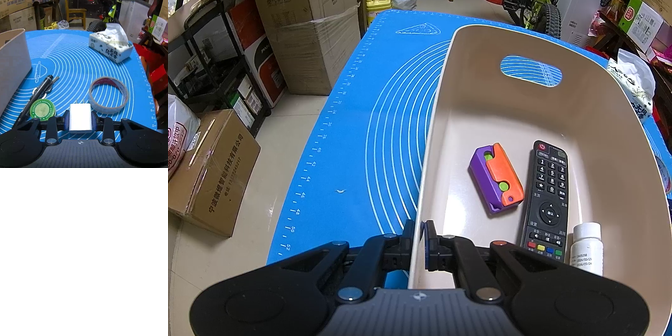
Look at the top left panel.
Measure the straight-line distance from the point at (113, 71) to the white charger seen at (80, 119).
7.2 inches
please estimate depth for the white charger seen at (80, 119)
4.8 inches
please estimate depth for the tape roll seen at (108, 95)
8.1 inches
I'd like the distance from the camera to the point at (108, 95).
8.1 inches
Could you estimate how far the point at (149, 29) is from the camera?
26.9 inches
